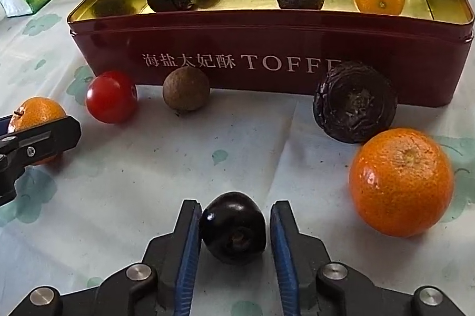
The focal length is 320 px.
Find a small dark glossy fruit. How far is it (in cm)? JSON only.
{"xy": [233, 227], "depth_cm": 10.9}
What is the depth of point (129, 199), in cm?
14.9
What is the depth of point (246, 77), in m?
0.172
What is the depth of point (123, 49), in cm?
18.1
